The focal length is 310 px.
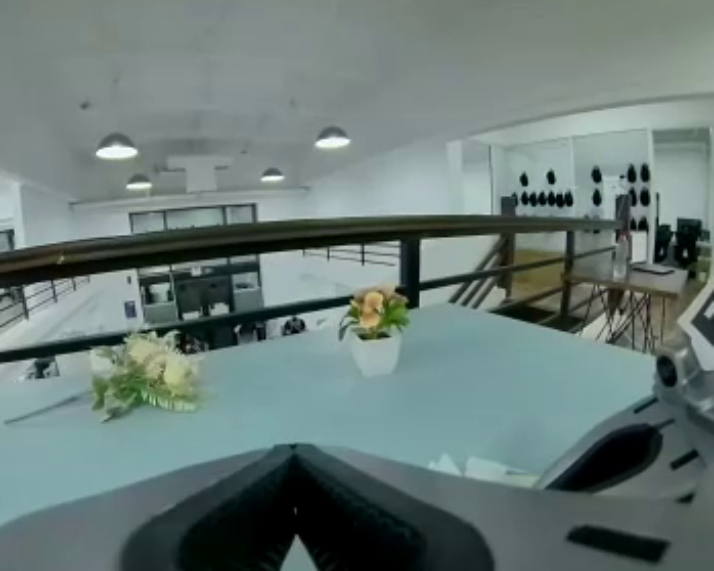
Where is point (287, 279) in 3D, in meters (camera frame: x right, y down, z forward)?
(-1.661, -0.149, 7.295)

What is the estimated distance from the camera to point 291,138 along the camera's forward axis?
218.80 inches

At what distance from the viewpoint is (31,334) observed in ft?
7.29

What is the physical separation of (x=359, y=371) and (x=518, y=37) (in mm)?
3928

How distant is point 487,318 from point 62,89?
5.05 m

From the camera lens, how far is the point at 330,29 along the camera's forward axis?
3071 millimetres

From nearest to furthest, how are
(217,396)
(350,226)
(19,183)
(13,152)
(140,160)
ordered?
1. (217,396)
2. (350,226)
3. (13,152)
4. (19,183)
5. (140,160)

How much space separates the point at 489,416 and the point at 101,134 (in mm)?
6184

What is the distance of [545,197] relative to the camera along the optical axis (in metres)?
4.67

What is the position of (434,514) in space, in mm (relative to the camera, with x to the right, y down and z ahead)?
(19, 49, 59)

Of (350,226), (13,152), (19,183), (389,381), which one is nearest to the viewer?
(389,381)

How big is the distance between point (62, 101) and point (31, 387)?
490.6 cm

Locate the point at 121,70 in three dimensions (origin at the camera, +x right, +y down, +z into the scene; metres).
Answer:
(-2.765, -2.751, 2.653)

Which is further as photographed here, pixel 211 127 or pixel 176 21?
pixel 211 127

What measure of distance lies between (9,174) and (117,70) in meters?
2.03

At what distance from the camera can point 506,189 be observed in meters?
5.04

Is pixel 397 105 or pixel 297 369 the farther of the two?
pixel 397 105

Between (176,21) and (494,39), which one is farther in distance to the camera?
(494,39)

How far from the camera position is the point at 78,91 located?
261.2 cm

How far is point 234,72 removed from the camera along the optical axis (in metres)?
3.54

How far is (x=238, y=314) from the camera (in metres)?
0.72

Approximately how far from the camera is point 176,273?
6392mm

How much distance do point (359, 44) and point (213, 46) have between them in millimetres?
1818
